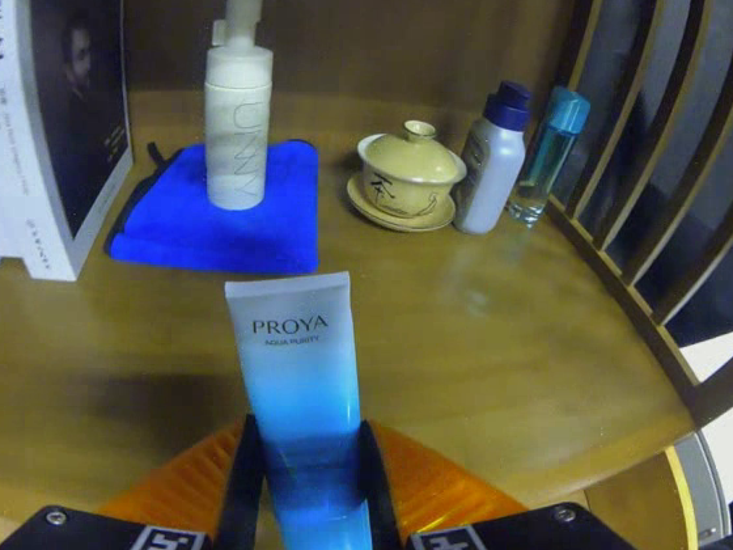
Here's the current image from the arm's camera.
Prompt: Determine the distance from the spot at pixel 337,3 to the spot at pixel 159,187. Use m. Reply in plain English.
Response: The segment joining the spot at pixel 337,3 and the spot at pixel 159,187 has a length of 0.226 m.

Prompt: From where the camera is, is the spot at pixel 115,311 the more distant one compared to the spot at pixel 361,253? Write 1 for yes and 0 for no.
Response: 0

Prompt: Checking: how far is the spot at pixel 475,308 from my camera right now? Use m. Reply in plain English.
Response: From where the picture was taken, the spot at pixel 475,308 is about 0.286 m away.

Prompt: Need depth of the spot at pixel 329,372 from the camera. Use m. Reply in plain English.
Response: The camera sees the spot at pixel 329,372 at a depth of 0.119 m.

